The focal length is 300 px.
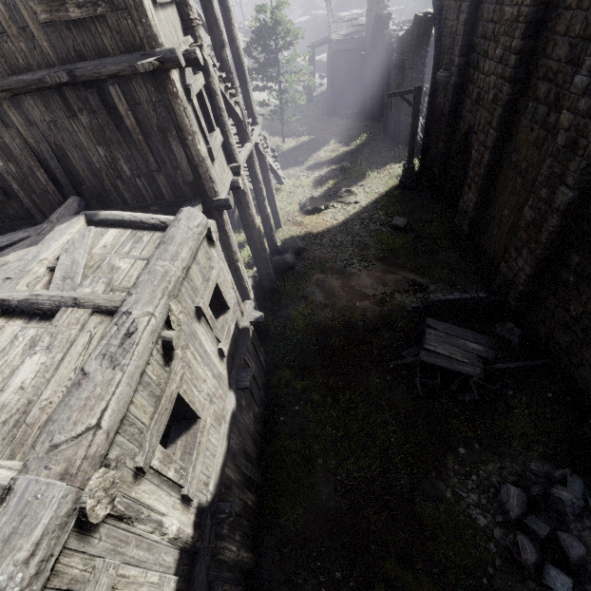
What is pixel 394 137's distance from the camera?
22318 mm

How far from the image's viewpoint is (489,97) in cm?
1033

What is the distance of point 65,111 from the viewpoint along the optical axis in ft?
20.6

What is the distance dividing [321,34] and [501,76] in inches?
1991

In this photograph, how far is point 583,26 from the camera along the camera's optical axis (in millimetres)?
6929

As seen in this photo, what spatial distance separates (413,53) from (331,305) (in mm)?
16529

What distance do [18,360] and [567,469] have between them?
10274 mm

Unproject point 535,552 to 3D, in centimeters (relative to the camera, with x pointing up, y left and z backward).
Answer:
(-487, -454, -574)

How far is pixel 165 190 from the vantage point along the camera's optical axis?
7.36 meters

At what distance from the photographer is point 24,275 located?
4.40 meters

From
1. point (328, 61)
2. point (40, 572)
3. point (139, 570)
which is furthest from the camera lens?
point (328, 61)

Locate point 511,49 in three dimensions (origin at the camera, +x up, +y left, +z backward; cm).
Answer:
(712, -627, -893)

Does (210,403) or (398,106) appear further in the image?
(398,106)

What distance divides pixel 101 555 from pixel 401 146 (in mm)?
22697

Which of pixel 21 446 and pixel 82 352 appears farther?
pixel 82 352

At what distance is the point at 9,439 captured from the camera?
294cm

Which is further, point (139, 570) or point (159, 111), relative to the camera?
point (159, 111)

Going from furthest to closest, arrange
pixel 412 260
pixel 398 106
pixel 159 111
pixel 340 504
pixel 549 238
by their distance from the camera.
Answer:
1. pixel 398 106
2. pixel 412 260
3. pixel 549 238
4. pixel 340 504
5. pixel 159 111

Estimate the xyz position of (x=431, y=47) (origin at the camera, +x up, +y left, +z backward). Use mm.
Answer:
(18895, -10376, -23395)

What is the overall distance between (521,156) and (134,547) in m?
12.7

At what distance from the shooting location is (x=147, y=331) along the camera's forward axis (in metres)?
3.59

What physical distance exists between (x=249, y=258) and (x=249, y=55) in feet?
53.4

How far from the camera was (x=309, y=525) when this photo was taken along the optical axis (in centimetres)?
648
